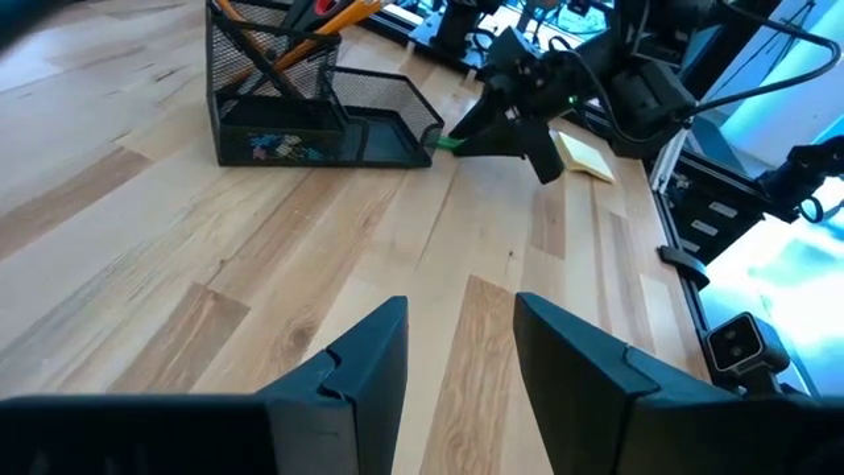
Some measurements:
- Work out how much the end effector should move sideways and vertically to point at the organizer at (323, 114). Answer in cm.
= left by 11.1 / up by 3.0
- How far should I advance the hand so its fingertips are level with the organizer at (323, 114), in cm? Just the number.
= 34.0
